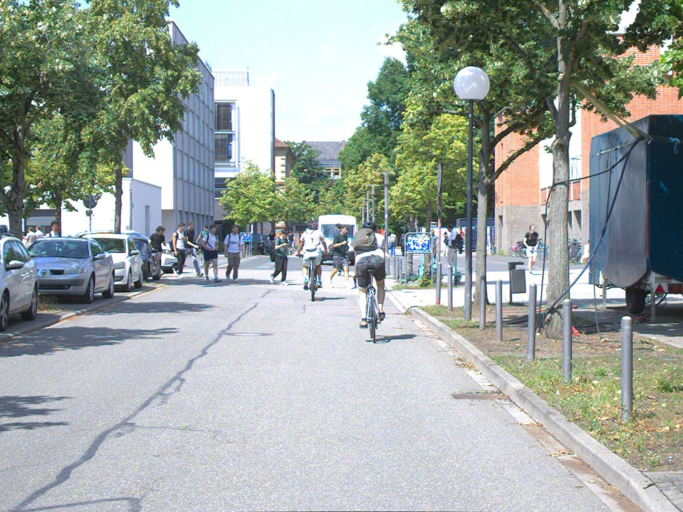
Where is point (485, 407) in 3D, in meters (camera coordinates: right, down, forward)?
(1.28, 1.34, 12.99)

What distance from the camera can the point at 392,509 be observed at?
807cm

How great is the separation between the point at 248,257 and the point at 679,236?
25737mm

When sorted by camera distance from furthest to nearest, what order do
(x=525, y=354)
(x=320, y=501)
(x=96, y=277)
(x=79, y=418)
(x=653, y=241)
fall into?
(x=96, y=277), (x=653, y=241), (x=525, y=354), (x=79, y=418), (x=320, y=501)

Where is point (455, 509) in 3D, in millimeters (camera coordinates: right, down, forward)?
(626, 1383, 8026)

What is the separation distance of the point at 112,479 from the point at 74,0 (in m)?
20.1

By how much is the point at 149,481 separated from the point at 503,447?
2789 mm

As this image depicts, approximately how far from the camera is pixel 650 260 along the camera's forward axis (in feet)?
71.0

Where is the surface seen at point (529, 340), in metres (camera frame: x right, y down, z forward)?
(2.43, 1.08, 18.90)

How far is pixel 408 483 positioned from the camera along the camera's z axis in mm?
8844

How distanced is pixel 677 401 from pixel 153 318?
1519cm

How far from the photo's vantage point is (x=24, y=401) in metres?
13.3

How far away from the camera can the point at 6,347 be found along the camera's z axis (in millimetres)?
19975

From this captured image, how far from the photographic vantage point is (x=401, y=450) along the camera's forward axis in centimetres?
1029

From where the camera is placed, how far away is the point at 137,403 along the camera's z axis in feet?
43.0

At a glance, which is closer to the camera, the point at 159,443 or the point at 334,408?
the point at 159,443

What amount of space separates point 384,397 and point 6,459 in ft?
15.4

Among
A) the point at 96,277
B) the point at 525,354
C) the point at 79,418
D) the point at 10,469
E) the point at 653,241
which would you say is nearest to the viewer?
the point at 10,469

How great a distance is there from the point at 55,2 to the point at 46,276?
5.43 m

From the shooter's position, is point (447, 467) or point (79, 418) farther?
point (79, 418)

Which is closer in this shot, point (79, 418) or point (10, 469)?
point (10, 469)

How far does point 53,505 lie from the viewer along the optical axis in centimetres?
812

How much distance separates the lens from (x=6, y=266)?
74.4 feet
